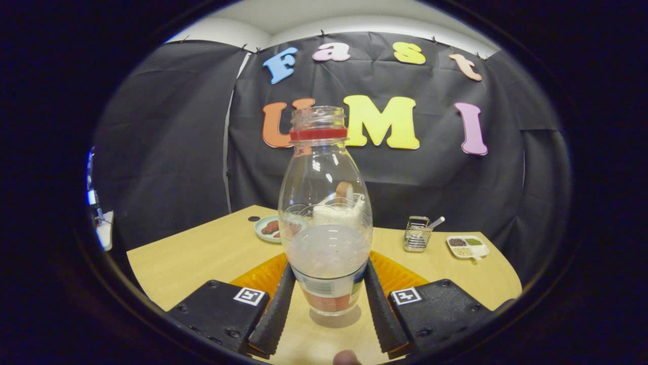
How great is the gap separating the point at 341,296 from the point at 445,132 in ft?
2.462

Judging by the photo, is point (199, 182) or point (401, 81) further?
point (199, 182)

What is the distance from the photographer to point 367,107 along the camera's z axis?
650 mm

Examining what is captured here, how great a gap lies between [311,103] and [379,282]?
0.880m

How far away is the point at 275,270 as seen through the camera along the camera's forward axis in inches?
4.15

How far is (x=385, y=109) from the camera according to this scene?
0.624 meters

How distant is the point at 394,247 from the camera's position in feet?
1.471

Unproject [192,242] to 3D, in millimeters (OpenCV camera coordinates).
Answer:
(-464, 207, 393)

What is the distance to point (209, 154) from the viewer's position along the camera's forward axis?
0.810m

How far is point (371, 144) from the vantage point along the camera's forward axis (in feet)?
2.164

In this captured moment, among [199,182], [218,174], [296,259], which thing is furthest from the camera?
[218,174]

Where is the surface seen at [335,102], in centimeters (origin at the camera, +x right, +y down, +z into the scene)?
(3.2, -48.1, 70.1)

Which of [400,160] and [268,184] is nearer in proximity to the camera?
[400,160]

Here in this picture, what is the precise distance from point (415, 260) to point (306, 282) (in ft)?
1.294

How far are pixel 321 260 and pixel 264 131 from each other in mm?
950

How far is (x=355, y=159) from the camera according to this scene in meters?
0.690

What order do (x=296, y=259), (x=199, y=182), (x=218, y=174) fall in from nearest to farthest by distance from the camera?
(x=296, y=259)
(x=199, y=182)
(x=218, y=174)

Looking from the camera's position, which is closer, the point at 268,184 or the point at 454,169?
the point at 454,169

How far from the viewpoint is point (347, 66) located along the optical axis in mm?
654

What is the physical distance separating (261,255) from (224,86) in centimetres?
126.0

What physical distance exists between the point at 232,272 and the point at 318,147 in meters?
0.398

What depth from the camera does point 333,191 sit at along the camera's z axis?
90mm

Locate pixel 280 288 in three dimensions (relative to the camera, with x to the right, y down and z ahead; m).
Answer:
(-0.031, 0.073, 0.085)
